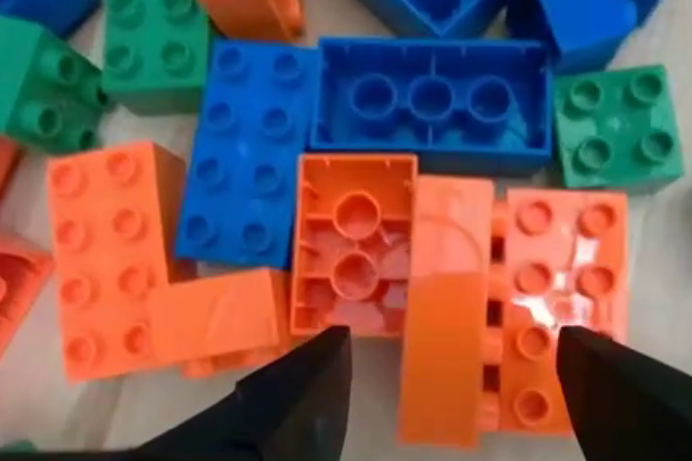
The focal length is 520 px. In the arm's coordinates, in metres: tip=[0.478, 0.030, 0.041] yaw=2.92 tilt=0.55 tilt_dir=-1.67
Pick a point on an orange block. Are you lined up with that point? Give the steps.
Orange block: pixel (444, 308)
Spot straight below the gripper: (458, 348)
Gap right in the image ≈ -0.003 m
Gap up in the image ≈ 0.010 m
Image right, in the arm's axes = (cos(yaw), sin(yaw)) = (cos(2.92), sin(2.92)) = (-0.976, 0.220)
Image up, in the arm's axes = (-sin(yaw), cos(yaw)) = (-0.220, -0.976)
Move = gap right * image right + gap up * image up = -0.003 * (-0.976, 0.220) + 0.010 * (-0.220, -0.976) = (0.001, -0.010) m
Goal = tip + move = (0.478, 0.030) + (0.001, -0.010) = (0.479, 0.020) m
Length of the move = sqrt(0.001^2 + (-0.010)^2) = 0.010 m
Lined up (within 0.02 m)? 0.010 < 0.02, so yes
